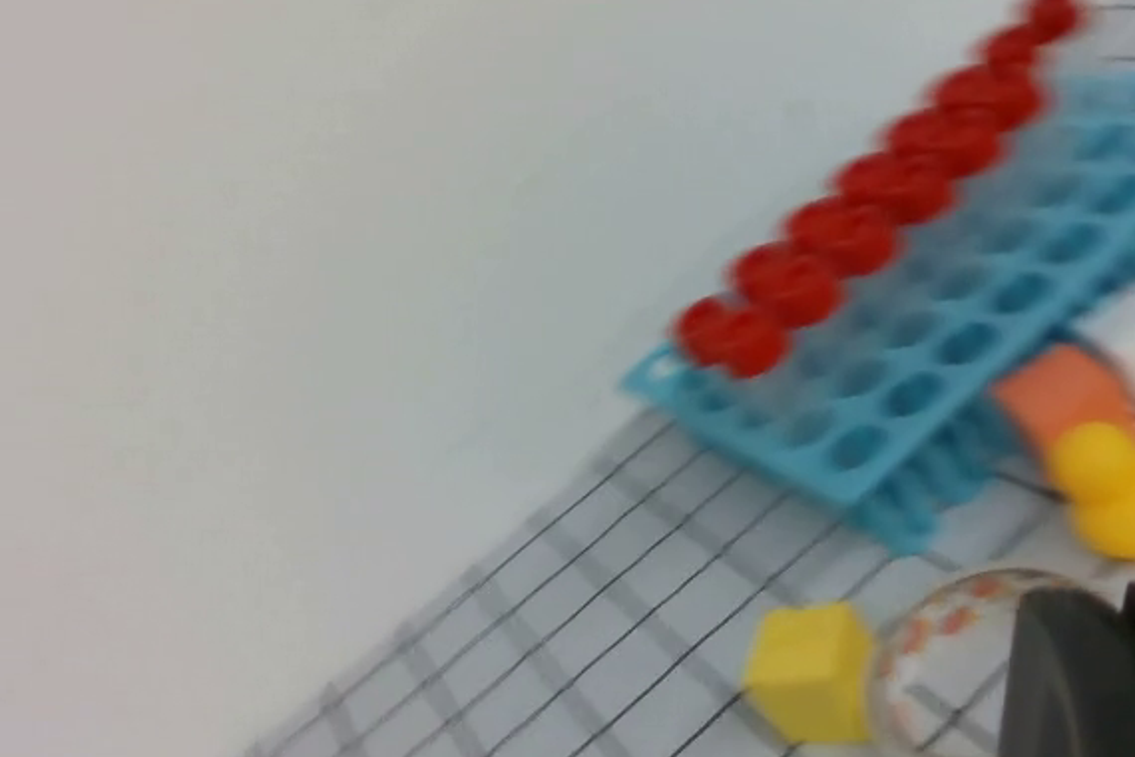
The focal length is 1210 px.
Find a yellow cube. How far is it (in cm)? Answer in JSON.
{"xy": [807, 662], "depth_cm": 41.2}
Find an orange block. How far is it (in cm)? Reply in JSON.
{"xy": [1060, 393], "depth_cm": 44.5}
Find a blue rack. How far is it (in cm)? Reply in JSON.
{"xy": [1126, 190], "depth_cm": 50.7}
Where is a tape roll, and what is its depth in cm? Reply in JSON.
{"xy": [966, 614], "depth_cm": 43.0}
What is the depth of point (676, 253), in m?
0.678
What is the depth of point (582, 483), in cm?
66.8
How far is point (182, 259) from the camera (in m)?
0.558
